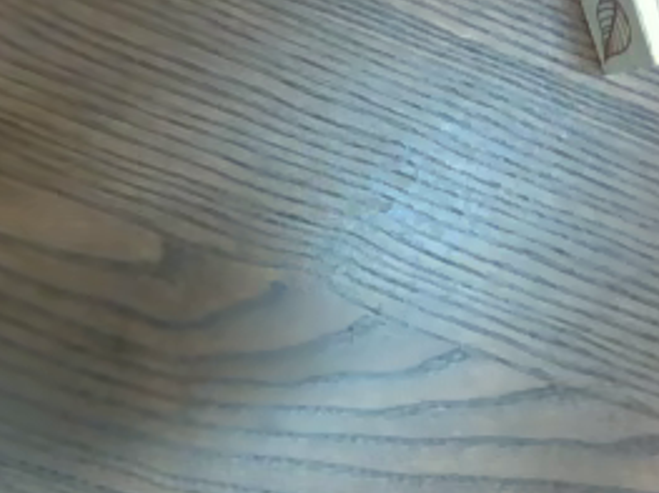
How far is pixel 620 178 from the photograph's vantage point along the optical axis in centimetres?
26.9

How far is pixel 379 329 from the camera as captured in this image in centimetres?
26.1

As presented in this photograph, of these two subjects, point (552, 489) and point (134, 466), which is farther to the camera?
point (552, 489)

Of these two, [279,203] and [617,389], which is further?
[617,389]

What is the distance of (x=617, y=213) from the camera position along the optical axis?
0.270 m

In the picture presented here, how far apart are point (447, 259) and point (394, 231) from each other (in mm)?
19

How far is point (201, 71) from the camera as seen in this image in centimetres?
24.5

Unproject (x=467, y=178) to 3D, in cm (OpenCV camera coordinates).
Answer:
(4.2, -2.1, 26.1)

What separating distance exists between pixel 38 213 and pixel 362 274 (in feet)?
0.334

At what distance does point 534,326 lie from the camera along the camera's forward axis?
0.884ft

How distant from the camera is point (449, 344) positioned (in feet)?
0.871

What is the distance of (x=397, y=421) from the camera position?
0.265m

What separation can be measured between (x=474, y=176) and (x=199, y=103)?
8.8 cm

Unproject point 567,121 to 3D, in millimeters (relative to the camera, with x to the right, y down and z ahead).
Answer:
(72, -39, 265)

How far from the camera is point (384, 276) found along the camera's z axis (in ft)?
0.853

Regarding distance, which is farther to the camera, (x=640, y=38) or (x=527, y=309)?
(x=527, y=309)

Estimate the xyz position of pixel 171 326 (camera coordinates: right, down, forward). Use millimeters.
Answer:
(-50, 25, 250)

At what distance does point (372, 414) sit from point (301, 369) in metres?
0.027

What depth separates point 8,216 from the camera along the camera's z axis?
239mm

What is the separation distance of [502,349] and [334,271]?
60mm

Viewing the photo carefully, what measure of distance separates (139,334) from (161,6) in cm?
10.0
